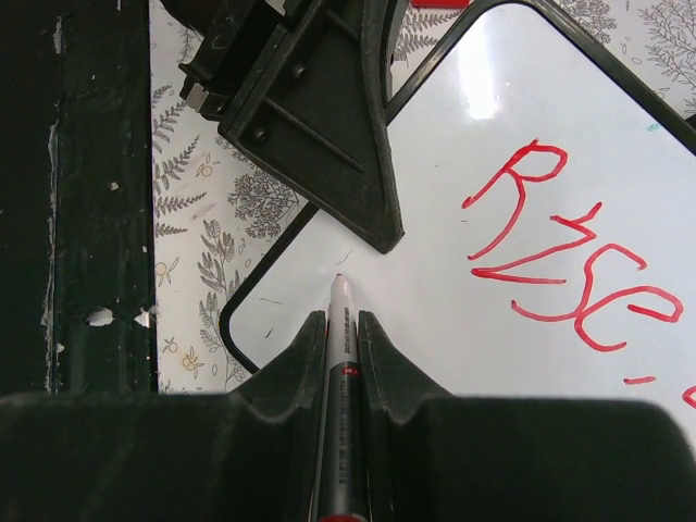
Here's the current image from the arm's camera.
I need to know if pixel (390, 117) is closer than 13 centimetres to the camera.
Answer:
No.
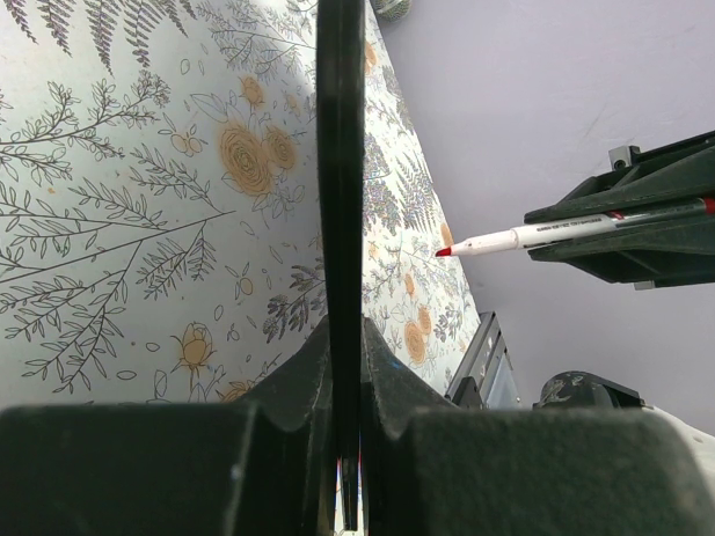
I need to know if pixel (189, 208) is closer than 36 centimetres to the camera.
Answer:
Yes.
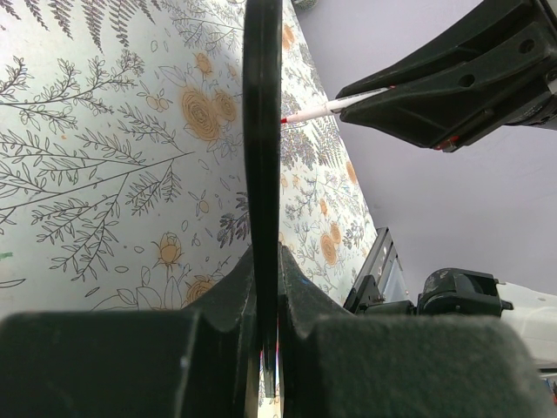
I need to know if pixel (491, 19) is closer than 30 centimetres to the camera.
Answer:
Yes.
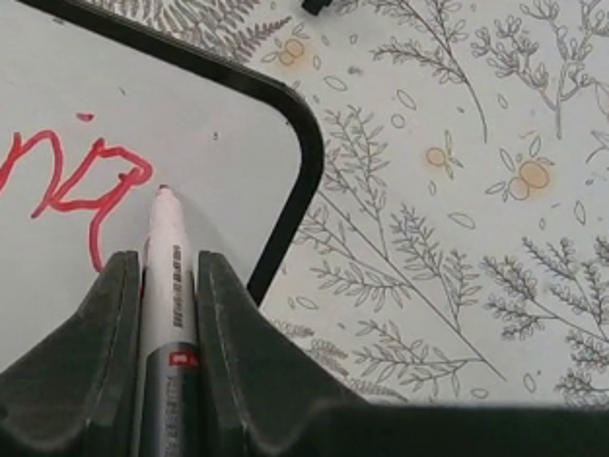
I need to know if pixel (571, 228) is closer than 52 centimetres to the camera.
Answer:
Yes.
